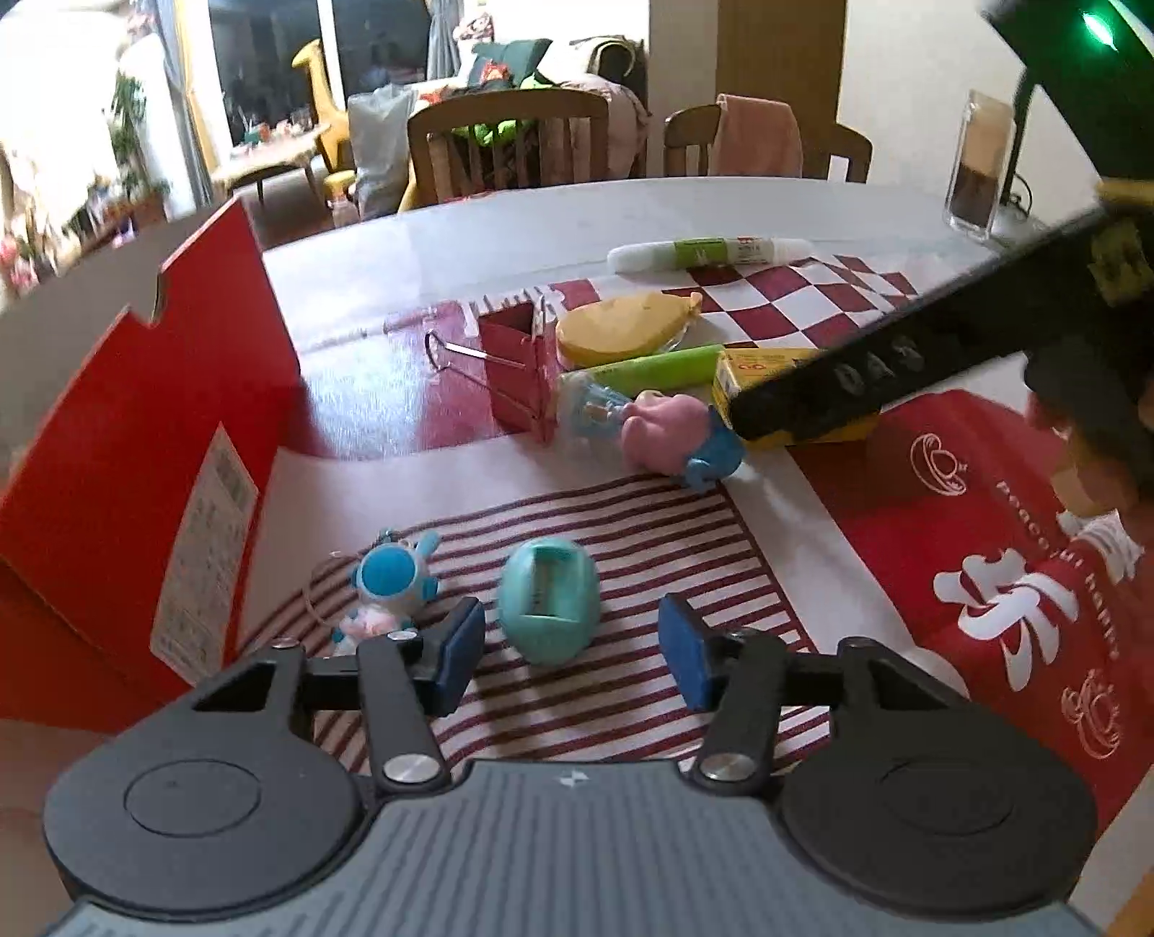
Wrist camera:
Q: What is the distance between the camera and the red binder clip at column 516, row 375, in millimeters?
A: Roughly 206 mm.
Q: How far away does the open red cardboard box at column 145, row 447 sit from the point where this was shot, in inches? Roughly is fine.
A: It's about 5 in away.
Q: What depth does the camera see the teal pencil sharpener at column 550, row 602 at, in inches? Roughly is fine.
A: The camera is 6 in from the teal pencil sharpener at column 550, row 602.
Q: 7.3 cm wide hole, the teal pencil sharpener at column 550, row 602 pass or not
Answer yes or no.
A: Yes.
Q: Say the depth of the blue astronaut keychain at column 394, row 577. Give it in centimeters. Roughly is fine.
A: Roughly 16 cm.
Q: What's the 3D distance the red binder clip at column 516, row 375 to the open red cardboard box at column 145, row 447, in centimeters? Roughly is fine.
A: Roughly 14 cm in a straight line.
